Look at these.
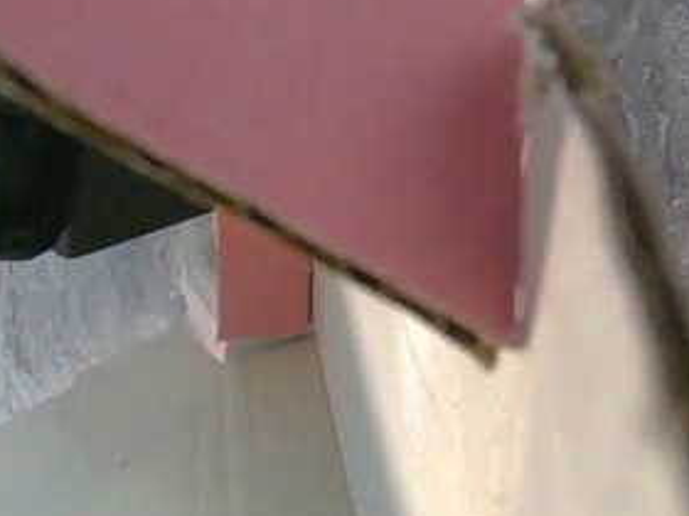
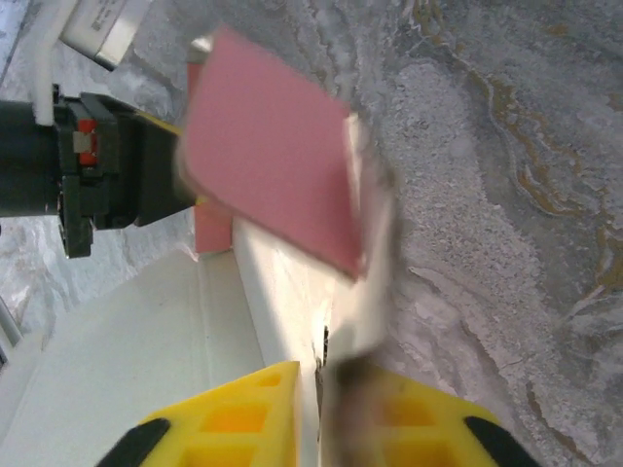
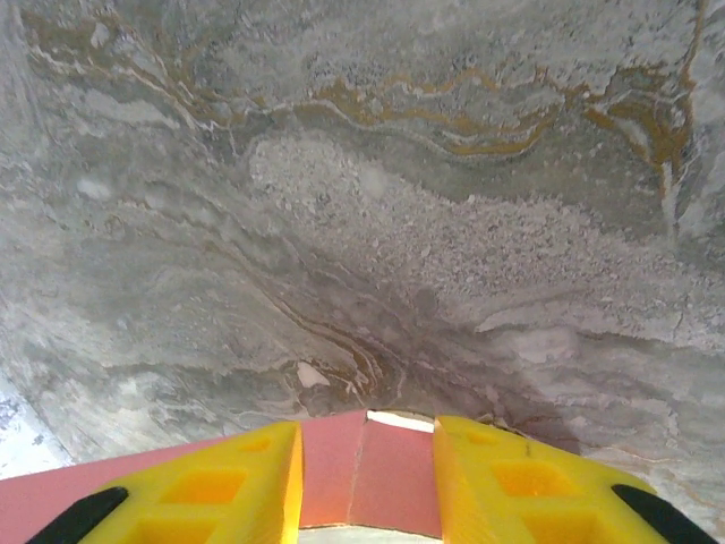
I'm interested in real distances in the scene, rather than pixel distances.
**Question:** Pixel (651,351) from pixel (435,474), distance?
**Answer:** 10.6cm

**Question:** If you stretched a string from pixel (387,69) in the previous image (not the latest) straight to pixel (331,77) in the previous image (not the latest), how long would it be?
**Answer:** 4.1cm

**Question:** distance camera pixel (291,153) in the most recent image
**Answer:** 19.0cm

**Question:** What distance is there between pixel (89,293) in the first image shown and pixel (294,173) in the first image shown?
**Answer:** 27.9cm

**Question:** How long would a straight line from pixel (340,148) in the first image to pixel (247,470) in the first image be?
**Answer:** 20.4cm

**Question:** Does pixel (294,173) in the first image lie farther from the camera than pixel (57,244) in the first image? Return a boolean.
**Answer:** False

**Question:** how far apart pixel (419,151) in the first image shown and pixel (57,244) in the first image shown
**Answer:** 14.9cm

